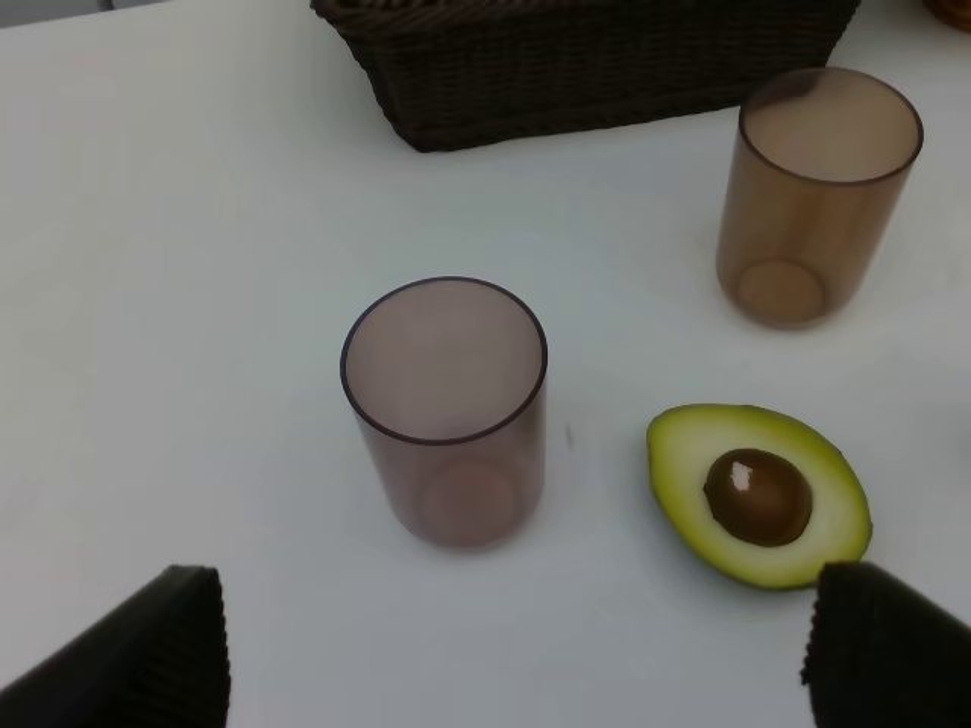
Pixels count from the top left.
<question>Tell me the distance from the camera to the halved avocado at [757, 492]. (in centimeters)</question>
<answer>~34.1 centimeters.</answer>
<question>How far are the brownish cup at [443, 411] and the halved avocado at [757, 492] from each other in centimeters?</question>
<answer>~13.3 centimeters.</answer>
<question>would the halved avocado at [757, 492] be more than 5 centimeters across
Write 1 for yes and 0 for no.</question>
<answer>1</answer>
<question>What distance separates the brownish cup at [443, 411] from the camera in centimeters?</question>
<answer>~39.6 centimeters.</answer>
